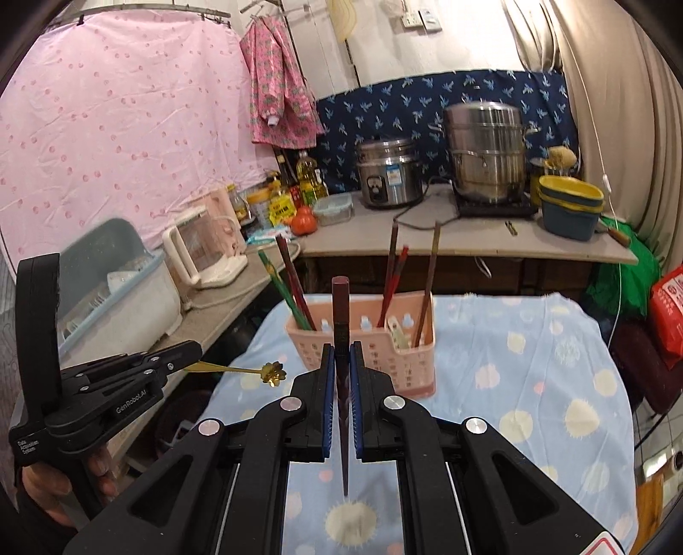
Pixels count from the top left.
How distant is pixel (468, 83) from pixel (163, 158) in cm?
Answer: 119.5
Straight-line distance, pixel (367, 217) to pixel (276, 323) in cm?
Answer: 54.9
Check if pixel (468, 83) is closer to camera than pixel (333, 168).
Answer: Yes.
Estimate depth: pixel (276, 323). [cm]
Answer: 58.4
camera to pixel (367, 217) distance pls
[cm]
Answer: 94.5
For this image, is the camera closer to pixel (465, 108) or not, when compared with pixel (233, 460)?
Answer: No.
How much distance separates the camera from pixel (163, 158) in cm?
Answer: 66.3
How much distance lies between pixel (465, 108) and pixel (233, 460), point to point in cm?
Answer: 87.2
